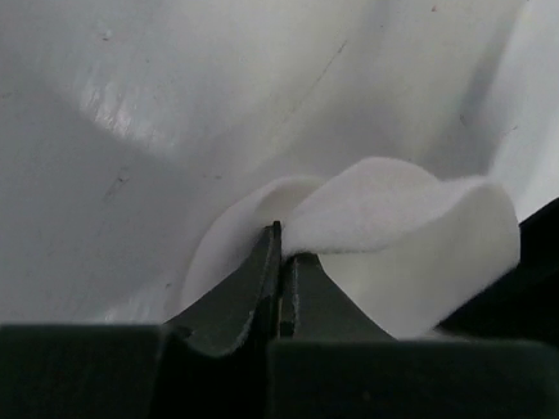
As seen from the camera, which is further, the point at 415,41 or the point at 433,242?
the point at 433,242

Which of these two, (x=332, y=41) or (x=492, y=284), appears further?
(x=492, y=284)

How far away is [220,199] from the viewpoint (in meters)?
0.15

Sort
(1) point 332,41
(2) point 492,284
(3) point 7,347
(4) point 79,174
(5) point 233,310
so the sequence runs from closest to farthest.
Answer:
(3) point 7,347, (5) point 233,310, (4) point 79,174, (1) point 332,41, (2) point 492,284

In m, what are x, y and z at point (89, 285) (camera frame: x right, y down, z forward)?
(-0.049, 0.020, 0.135)

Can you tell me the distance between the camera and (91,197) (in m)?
0.13

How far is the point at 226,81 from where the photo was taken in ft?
0.45

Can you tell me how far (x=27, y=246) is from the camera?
0.404 feet

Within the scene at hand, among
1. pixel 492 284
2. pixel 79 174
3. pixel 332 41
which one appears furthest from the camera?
pixel 492 284

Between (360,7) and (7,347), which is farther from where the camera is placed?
(360,7)

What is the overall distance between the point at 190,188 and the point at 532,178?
0.606 feet

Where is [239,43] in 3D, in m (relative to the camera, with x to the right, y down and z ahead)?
(-0.011, -0.045, 0.134)

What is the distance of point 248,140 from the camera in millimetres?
147

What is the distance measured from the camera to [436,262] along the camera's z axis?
7.81 inches

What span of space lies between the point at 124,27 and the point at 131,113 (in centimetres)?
2.1

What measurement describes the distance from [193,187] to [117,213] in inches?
0.84

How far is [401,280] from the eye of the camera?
0.20 meters

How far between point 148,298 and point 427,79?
12.1cm

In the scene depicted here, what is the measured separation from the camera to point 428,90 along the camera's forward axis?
0.18m

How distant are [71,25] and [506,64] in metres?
0.17

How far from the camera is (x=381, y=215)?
178 millimetres

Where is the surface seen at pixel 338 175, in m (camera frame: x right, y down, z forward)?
(0.020, -0.011, 0.166)

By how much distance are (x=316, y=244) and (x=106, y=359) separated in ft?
0.41
